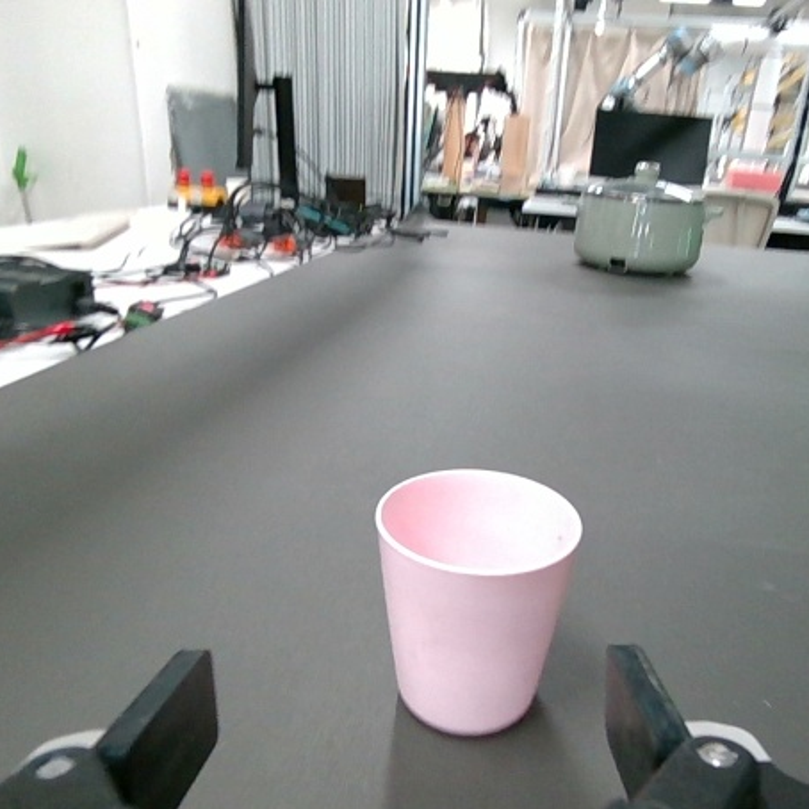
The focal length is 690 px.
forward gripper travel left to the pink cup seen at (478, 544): 122 mm
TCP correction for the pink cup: right 18 mm; up 7 mm
